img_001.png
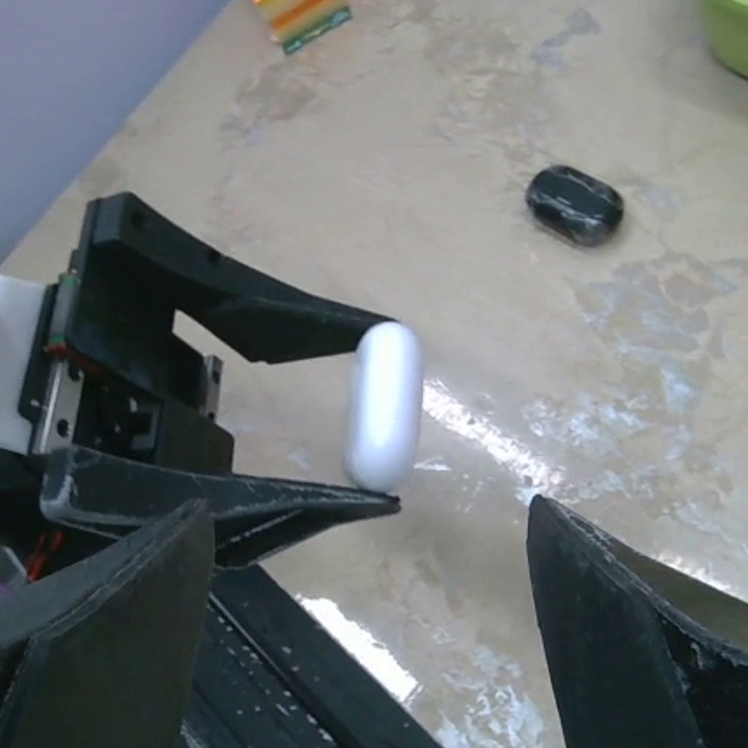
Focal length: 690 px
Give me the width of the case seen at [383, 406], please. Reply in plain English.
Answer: Close to 2.7 centimeters.
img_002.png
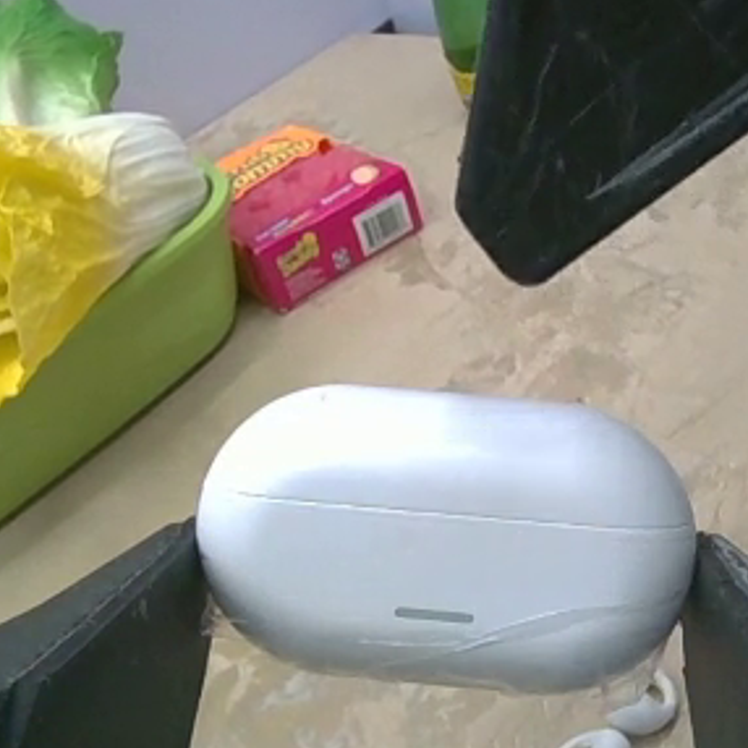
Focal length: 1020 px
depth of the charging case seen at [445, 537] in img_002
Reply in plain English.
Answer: 12.8 centimeters.
